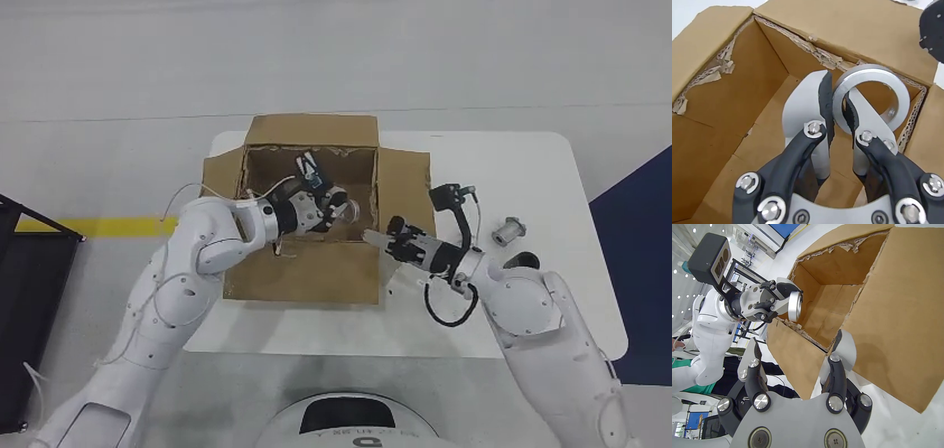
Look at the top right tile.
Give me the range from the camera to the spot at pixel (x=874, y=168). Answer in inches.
3.1 in

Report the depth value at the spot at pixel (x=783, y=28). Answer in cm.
22.7 cm

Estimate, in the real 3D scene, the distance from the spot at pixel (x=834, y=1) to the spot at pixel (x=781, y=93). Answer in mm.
197 mm

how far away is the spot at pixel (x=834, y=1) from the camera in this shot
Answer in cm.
23.3 cm

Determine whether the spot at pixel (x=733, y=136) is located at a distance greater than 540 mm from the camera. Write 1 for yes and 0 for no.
0

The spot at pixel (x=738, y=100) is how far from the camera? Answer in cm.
29.7 cm

